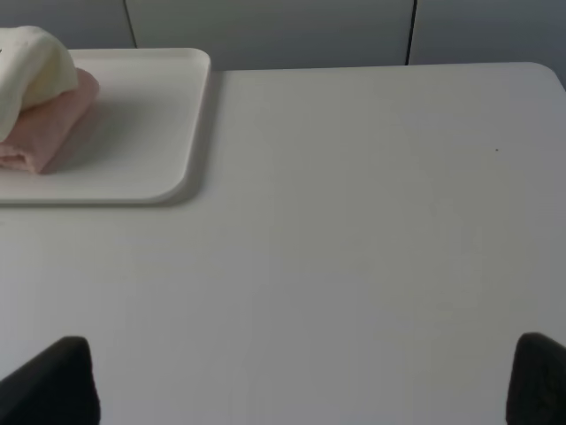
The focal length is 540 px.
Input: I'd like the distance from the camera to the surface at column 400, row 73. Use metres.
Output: 0.583
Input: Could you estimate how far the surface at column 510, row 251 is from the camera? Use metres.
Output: 0.436
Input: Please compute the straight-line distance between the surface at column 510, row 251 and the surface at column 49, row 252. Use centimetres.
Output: 37.2
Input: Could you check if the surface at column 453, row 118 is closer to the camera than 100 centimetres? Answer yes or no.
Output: yes
